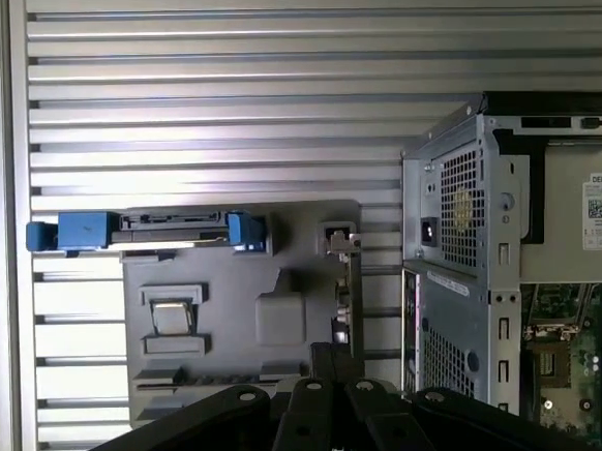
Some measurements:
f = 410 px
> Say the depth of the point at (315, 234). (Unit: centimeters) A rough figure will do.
The point at (315, 234) sits 37 cm from the camera.
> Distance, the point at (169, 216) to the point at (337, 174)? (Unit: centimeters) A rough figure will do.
The Euclidean distance from the point at (169, 216) to the point at (337, 174) measures 19 cm.
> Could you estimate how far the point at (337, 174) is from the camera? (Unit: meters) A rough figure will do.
Looking through the camera, the point at (337, 174) is about 0.38 m away.
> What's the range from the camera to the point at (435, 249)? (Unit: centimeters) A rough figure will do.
The camera is separated from the point at (435, 249) by 33 cm.
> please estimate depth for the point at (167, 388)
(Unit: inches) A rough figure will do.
Relative to the camera, the point at (167, 388) sits at a depth of 14 in.
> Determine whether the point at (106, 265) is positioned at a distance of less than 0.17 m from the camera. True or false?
False.
